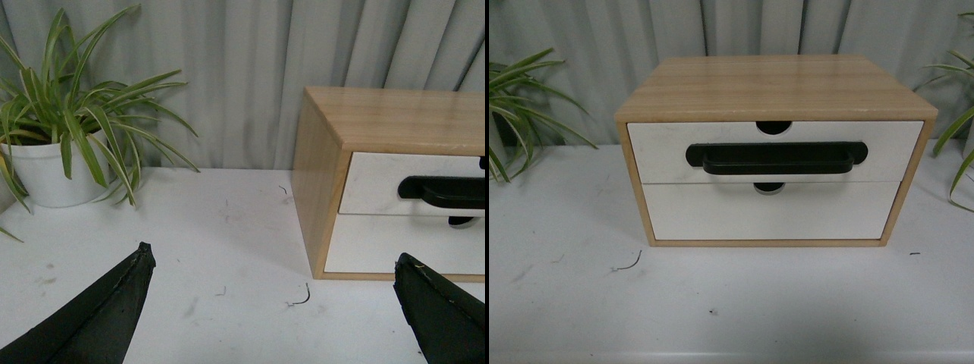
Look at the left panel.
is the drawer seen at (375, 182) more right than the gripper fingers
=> yes
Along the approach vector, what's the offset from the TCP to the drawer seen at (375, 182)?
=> 21.6 cm
